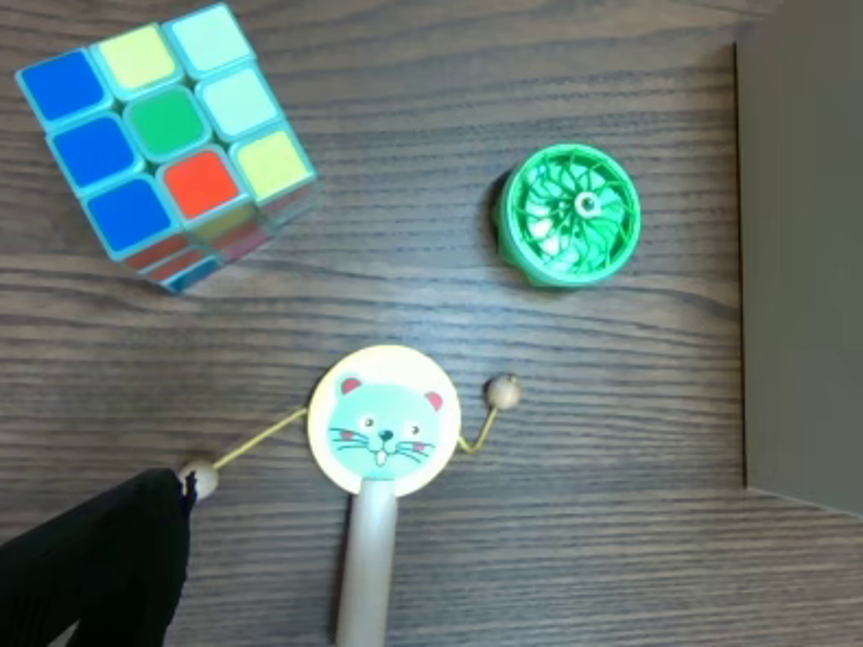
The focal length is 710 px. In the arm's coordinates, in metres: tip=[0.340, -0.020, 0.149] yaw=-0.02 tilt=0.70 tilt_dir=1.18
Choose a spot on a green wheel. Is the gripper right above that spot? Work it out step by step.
Green wheel: at (566, 213)
Going straight down, the gripper lands at: (404, 436)
Offset right in the image ≈ 0.052 m
Offset up in the image ≈ 0.078 m
Image right, in the arm's axes = (cos(yaw), sin(yaw)) = (cos(-0.02), sin(-0.02)) = (1.000, -0.020)
Image up, in the arm's axes = (-sin(yaw), cos(yaw)) = (0.020, 1.000)
Move = offset right × image right + offset up × image up = 0.052 × (1.000, -0.020) + 0.078 × (0.020, 1.000) = (0.054, 0.077) m
New position = tip + move = (0.340, -0.020) + (0.054, 0.077) = (0.394, 0.057) m
Distance to move = √(0.054² + 0.077²) = 0.094 m
Lined up (within 0.02 m)? 0.094 ≥ 0.02, so no
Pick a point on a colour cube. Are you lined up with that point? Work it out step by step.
Colour cube: at (173, 143)
Going straight down, the gripper lands at: (404, 436)
Offset right in the image ≈ -0.070 m
Offset up in the image ≈ 0.079 m
Image right, in the arm's axes = (cos(yaw), sin(yaw)) = (cos(-0.02), sin(-0.02)) = (1.000, -0.020)
Image up, in the arm's axes = (-sin(yaw), cos(yaw)) = (0.020, 1.000)
Move = offset right × image right + offset up × image up = -0.070 × (1.000, -0.020) + 0.079 × (0.020, 1.000) = (-0.068, 0.080) m
New position = tip + move = (0.340, -0.020) + (-0.068, 0.080) = (0.272, 0.060) m
Distance to move = √((-0.068)² + 0.080²) = 0.105 m
Lined up (within 0.02 m)? 0.105 ≥ 0.02, so no
